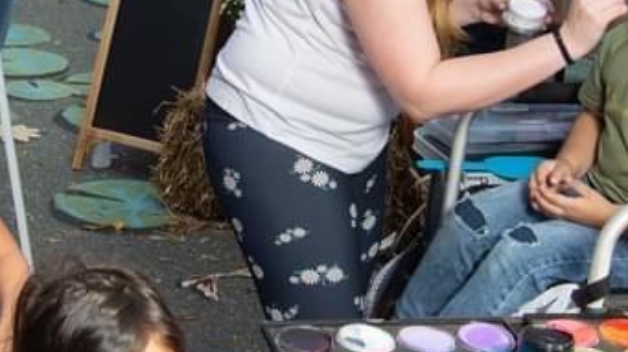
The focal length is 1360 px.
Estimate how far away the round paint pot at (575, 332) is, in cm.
221.3
